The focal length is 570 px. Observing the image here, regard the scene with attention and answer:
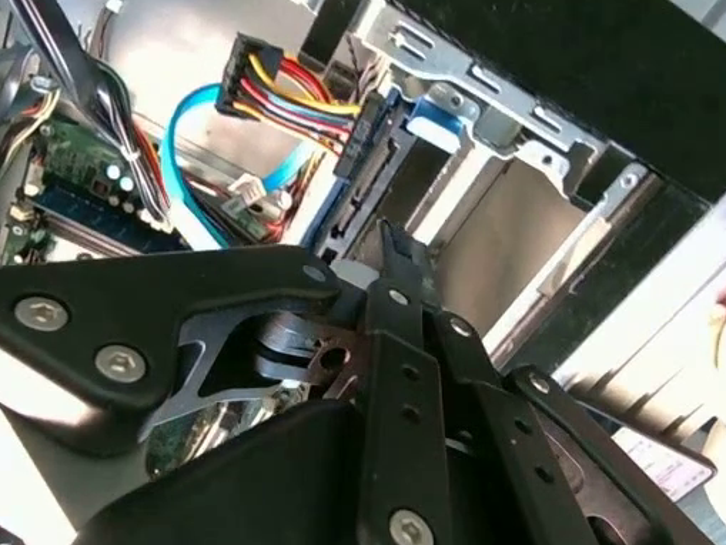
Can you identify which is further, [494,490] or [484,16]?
[484,16]

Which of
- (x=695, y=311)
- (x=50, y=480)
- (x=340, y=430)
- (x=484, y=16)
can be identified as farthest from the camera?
(x=695, y=311)

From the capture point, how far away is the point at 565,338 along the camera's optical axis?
19.5 centimetres

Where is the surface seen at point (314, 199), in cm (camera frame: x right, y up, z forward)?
(-1.7, 2.6, 20.4)

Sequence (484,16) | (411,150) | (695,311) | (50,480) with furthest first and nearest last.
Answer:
(695,311) > (411,150) > (484,16) > (50,480)

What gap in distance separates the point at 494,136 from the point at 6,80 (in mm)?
212

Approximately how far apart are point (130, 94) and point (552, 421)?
31.2 cm

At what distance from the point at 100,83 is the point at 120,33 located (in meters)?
0.09

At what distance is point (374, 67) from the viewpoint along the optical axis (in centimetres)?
25.3

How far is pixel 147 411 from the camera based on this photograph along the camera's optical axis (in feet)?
0.23

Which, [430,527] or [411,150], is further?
[411,150]

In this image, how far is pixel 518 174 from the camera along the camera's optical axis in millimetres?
309

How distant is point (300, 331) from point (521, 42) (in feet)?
0.33

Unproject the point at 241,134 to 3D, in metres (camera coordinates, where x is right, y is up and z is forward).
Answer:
(-0.073, 0.083, 0.342)

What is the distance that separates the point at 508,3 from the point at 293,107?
6.8cm

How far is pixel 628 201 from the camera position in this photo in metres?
0.18

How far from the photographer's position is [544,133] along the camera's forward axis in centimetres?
16.9

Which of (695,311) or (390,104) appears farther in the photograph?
(695,311)

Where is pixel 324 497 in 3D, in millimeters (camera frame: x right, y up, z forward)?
(-5, -29, 71)

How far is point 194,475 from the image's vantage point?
65 mm

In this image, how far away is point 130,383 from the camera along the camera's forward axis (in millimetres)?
69

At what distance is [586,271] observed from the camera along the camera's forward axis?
183 millimetres

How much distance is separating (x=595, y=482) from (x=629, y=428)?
1.235ft
